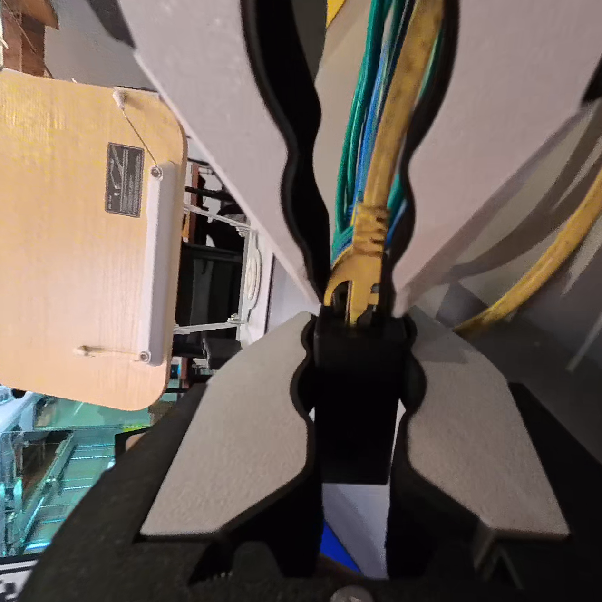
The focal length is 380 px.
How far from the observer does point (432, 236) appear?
7.3cm

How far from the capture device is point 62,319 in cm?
48.7

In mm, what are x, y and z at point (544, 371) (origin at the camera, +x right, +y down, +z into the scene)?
(83, 24, 115)

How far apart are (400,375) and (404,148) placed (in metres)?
0.06

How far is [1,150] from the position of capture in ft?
1.59

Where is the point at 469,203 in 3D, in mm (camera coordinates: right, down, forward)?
(31, -17, 66)

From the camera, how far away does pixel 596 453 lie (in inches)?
3.73

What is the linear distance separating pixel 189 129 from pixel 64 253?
0.47m

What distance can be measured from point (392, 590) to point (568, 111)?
70 millimetres

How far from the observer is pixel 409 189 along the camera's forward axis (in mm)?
69

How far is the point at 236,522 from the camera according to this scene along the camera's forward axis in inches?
2.43

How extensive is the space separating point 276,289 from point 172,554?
0.42 m

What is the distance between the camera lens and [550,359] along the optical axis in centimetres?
11.4

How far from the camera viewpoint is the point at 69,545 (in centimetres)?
6.2

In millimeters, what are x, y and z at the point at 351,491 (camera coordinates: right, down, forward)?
(36, 126, 236)

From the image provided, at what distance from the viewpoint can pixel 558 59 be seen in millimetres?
48
